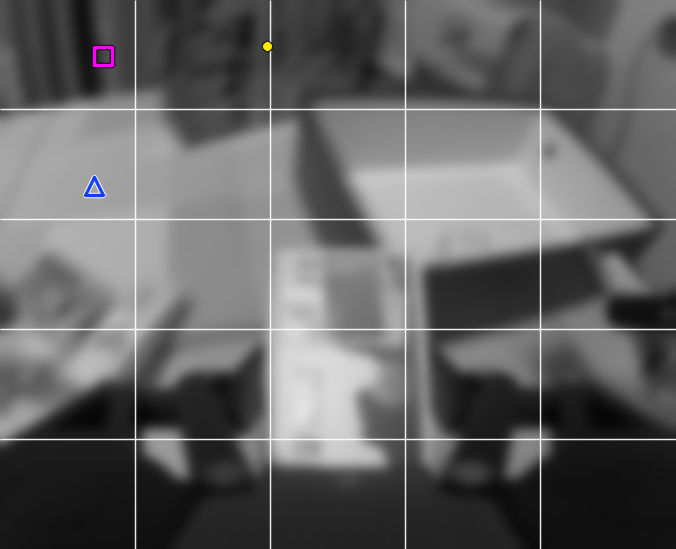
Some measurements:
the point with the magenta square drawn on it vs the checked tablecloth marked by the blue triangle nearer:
The checked tablecloth marked by the blue triangle
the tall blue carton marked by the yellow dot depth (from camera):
44.9 centimeters
